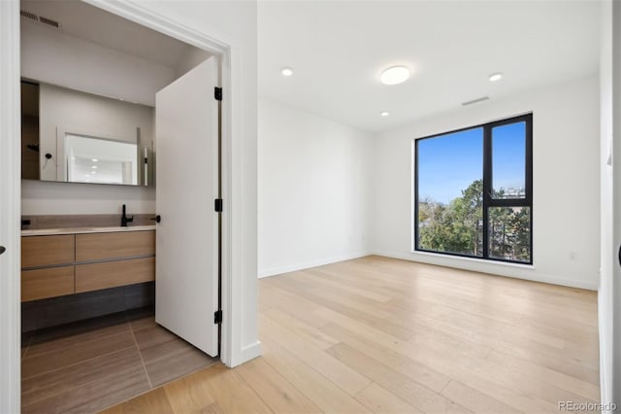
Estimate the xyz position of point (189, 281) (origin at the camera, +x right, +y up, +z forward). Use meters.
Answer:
(-0.88, -0.54, 1.92)

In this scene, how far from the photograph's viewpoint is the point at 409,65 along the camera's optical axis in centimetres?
294

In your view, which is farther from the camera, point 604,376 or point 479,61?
point 479,61

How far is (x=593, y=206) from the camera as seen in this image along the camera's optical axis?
3133mm

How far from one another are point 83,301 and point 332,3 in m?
3.30

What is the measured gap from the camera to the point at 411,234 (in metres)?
4.89

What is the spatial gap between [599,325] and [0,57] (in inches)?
159

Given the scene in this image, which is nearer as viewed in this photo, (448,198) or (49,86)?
(49,86)

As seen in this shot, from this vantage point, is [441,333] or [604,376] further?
[441,333]

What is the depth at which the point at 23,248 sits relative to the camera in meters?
1.74

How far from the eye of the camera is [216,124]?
1.75 meters

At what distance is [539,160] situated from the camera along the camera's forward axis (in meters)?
3.52

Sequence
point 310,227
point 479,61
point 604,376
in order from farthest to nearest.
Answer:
point 310,227, point 479,61, point 604,376

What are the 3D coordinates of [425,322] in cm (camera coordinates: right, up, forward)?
(100, -100, 229)

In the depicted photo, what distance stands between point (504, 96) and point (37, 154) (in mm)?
5388

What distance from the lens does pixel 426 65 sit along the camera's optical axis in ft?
9.62

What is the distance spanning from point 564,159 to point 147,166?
4.95 meters

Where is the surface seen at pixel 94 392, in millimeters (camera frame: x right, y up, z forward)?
(-1184, -1014, 1443)

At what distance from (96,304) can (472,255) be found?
4947mm

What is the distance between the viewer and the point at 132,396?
141 centimetres

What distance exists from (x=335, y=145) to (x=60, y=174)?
12.4 ft

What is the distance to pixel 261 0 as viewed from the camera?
2027 millimetres

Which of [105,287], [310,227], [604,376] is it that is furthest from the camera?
[310,227]
